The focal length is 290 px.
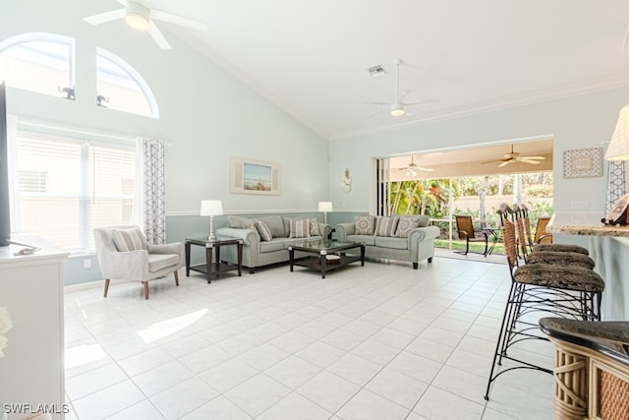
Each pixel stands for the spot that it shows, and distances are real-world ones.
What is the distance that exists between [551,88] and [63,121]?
23.8ft

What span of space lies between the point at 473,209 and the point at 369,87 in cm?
500

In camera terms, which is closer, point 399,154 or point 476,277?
point 476,277

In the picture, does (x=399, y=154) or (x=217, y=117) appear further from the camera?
(x=399, y=154)

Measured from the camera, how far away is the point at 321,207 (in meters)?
6.98

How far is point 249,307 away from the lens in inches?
131

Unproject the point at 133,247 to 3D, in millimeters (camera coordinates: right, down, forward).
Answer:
(-2416, 498, 3926)

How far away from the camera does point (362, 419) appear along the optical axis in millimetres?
1578

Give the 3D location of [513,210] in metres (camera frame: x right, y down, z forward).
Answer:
(1.96, 0.01, 2.90)

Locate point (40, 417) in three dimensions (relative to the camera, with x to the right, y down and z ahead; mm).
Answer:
(-856, 649, 922)

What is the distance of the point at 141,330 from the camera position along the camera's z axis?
8.93 feet

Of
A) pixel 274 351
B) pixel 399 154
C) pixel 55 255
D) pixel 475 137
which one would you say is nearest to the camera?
pixel 55 255

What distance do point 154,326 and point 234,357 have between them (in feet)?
3.56

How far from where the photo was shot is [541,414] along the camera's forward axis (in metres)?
1.60

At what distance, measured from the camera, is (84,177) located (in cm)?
409

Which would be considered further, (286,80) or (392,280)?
(286,80)

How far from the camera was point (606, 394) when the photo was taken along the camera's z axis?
690 mm

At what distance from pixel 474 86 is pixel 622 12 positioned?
187 cm

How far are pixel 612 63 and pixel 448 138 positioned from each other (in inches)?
96.7

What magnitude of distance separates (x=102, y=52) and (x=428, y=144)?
19.4 ft

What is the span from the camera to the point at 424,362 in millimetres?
2162

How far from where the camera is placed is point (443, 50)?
13.9ft

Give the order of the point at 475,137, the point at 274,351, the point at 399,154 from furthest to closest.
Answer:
the point at 399,154
the point at 475,137
the point at 274,351
